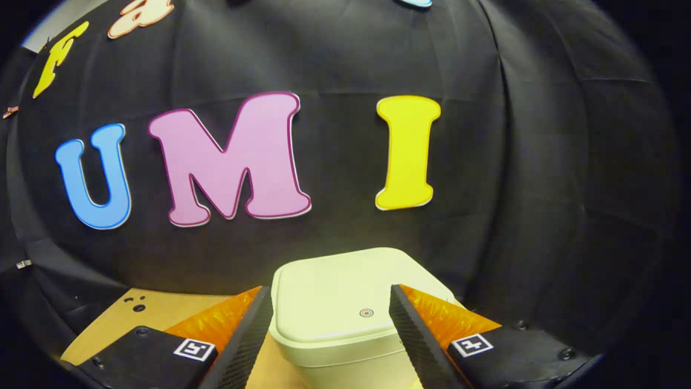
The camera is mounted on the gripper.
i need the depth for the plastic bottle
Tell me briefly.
This image doesn't seem to have a plastic bottle in it.
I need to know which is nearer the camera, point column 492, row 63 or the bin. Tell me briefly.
the bin
